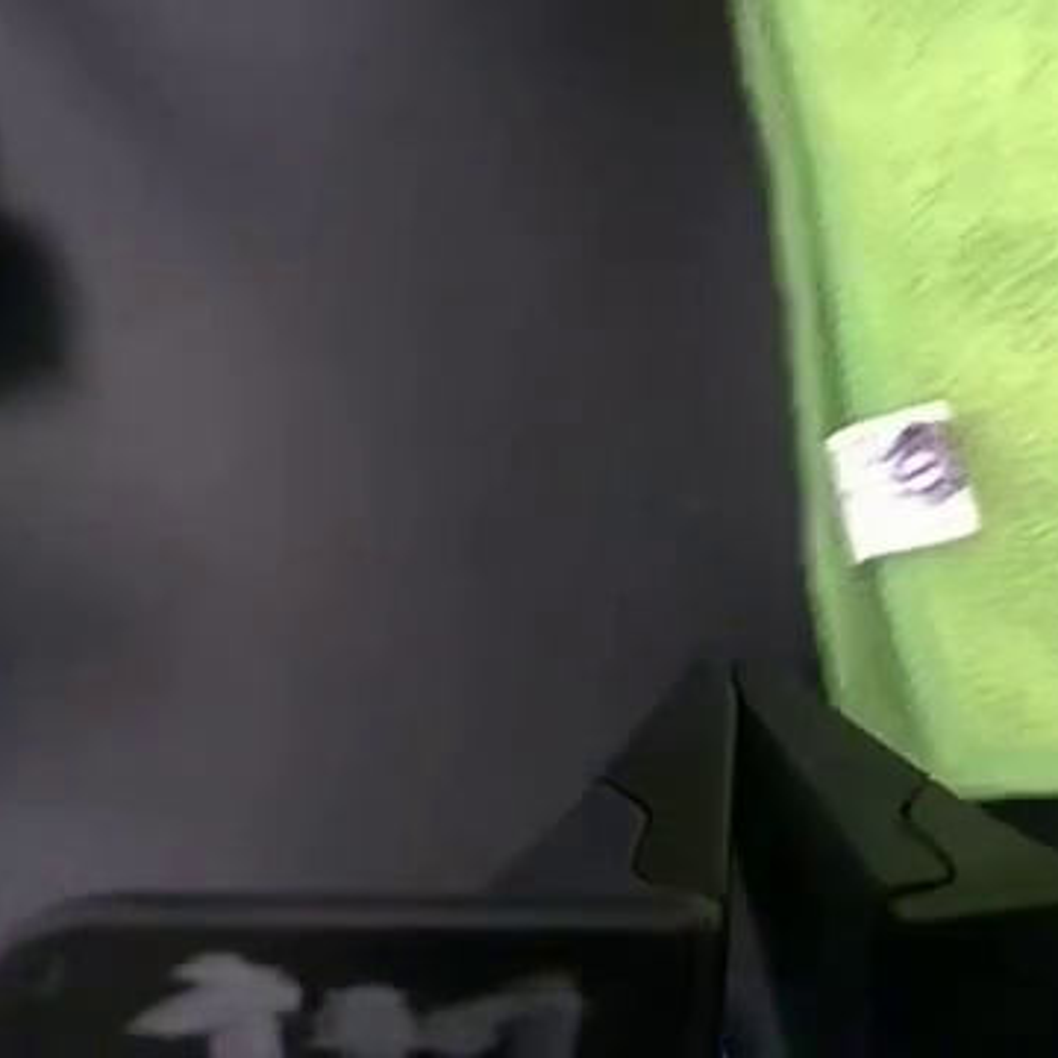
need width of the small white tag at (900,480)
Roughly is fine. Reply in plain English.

Maybe 2 cm.

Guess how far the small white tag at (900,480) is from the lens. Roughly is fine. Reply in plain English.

That's 16 cm.

